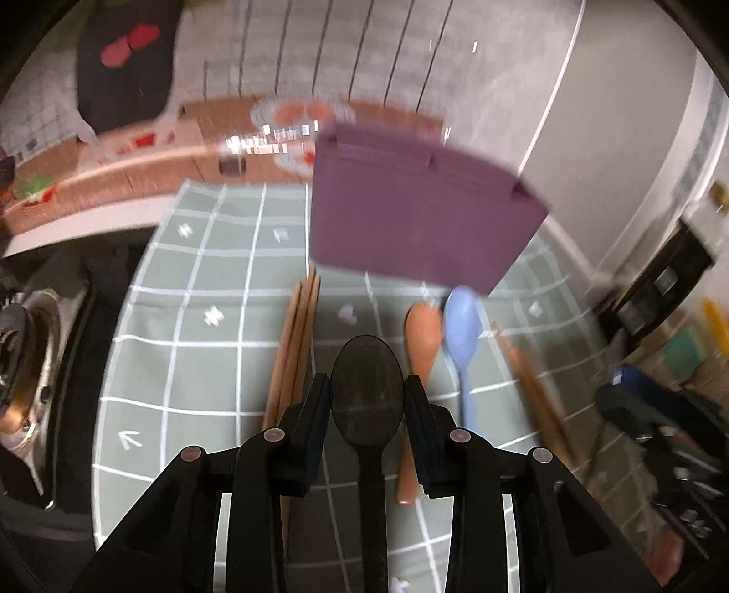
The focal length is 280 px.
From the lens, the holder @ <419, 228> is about 0.20 m away.
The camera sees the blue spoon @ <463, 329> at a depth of 0.20 m.
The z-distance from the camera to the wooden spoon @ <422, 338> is 0.20 m.
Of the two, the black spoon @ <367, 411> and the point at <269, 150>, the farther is the point at <269, 150>.
